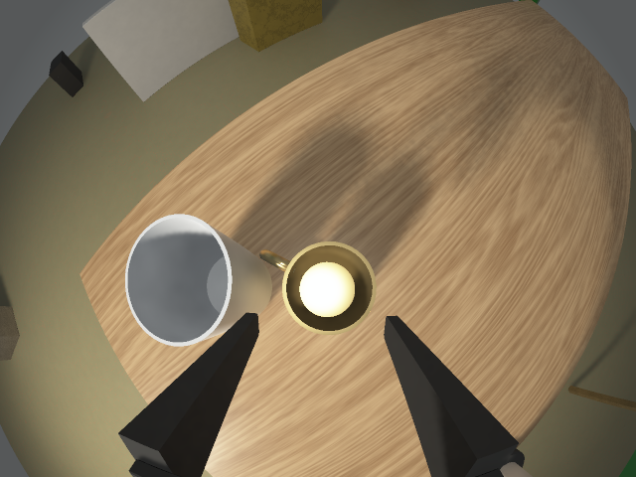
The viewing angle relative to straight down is 12°.
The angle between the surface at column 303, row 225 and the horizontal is 0°.
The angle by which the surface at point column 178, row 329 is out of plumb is 0°.
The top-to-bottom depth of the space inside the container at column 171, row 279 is 141 mm.
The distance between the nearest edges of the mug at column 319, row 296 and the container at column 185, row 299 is 7 mm.
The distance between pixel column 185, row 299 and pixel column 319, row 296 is 148 mm.
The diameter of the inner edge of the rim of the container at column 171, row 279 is 87 mm.
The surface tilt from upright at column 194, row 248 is 1°.
